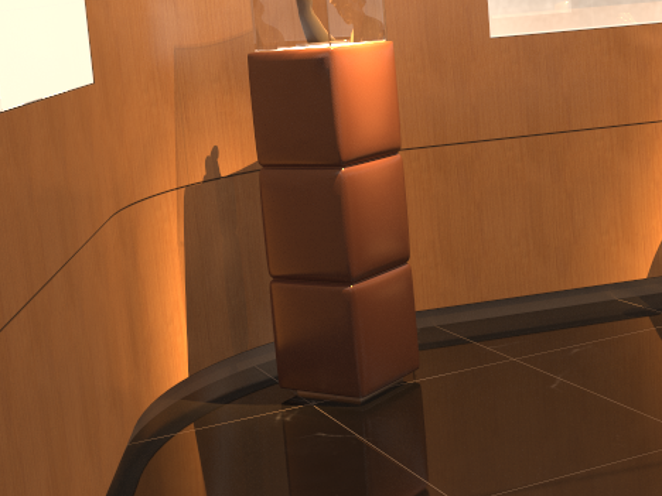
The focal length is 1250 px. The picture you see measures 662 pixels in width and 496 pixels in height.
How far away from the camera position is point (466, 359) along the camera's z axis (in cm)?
582

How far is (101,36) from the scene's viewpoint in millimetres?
4872

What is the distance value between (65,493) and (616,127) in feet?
12.4

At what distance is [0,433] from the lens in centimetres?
305

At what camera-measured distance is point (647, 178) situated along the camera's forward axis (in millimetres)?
6531

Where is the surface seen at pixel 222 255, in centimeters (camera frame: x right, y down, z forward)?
(-49, 3, 579)

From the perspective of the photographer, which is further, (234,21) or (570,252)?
(570,252)

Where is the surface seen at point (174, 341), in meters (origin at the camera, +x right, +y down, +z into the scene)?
(-0.67, 0.40, 5.50)

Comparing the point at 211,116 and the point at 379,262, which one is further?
the point at 211,116

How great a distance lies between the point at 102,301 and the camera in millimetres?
4511

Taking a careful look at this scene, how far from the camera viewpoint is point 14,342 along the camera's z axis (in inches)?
128

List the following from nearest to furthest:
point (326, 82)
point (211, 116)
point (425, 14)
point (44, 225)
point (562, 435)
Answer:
point (44, 225), point (562, 435), point (326, 82), point (211, 116), point (425, 14)

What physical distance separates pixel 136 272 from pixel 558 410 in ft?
5.86

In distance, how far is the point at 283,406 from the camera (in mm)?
5396

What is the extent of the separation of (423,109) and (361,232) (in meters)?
1.24

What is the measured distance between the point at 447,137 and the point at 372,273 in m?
1.24

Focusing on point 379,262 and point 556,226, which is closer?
point 379,262

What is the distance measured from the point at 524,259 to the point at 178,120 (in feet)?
6.60

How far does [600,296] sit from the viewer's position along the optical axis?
262 inches

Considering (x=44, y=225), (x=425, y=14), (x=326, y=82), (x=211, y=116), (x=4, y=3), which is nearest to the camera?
(x=4, y=3)

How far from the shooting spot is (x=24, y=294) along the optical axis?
3389mm

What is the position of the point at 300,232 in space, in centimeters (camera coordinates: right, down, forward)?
(-13, -7, 526)

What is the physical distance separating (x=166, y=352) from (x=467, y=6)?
2279 millimetres
